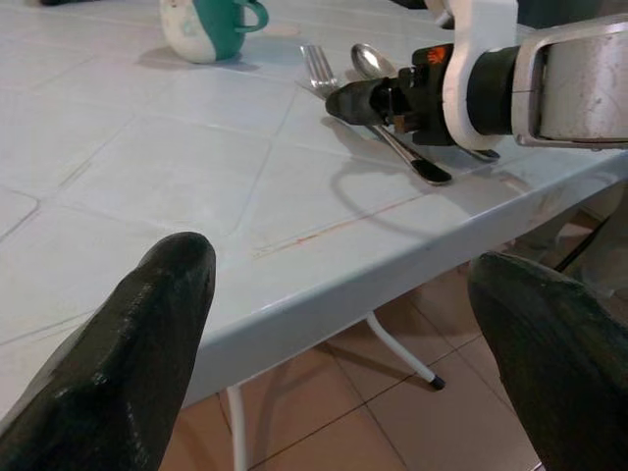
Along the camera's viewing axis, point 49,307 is 16.5 cm out.
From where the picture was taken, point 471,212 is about 23.2 cm away.
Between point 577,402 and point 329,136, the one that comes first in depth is point 577,402.
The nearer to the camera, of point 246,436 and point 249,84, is point 249,84.
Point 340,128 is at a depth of 30.1 cm.
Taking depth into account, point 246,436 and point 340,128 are 74.3 cm apart.
